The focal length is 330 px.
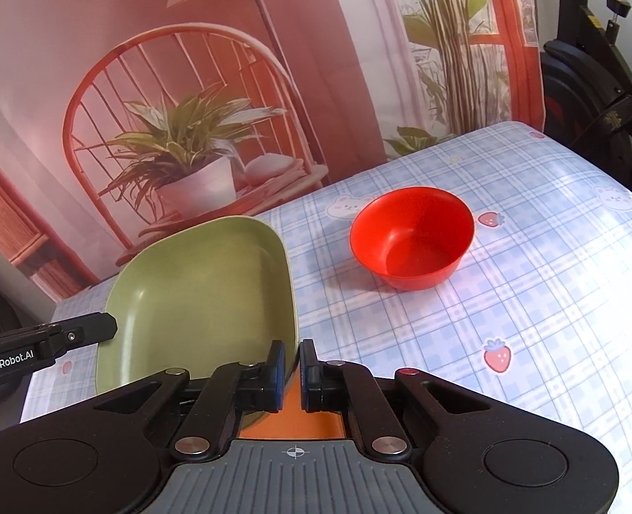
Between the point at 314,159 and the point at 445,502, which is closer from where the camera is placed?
the point at 445,502

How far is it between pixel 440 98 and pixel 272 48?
0.301m

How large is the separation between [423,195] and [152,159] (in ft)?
1.392

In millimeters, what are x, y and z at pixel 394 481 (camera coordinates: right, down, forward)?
(14, 37, 45)

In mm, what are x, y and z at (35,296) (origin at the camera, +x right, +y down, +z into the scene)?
(-1210, 161, 1067)

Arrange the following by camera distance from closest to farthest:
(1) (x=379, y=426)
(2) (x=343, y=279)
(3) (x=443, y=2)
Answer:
(1) (x=379, y=426)
(2) (x=343, y=279)
(3) (x=443, y=2)

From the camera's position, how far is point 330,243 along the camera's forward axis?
39.1 centimetres

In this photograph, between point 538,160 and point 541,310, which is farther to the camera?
point 538,160

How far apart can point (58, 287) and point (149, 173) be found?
1.288 feet

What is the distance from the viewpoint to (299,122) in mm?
520

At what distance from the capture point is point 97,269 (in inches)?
23.95

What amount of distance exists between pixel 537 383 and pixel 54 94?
700 millimetres

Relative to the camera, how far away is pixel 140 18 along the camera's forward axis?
334mm

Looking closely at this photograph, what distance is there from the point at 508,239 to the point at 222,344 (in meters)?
0.290

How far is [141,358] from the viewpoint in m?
0.185

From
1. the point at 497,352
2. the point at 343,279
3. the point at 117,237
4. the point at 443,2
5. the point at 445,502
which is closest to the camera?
the point at 445,502

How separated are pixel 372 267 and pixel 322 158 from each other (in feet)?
1.079

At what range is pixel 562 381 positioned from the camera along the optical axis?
198mm

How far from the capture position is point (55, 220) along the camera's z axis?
0.508m

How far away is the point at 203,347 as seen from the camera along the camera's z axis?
0.181 m

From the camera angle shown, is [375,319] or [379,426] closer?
[379,426]

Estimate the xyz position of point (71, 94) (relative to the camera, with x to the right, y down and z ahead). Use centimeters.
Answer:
(-37.4, -26.0, 37.3)

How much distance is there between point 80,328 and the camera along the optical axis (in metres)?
0.167
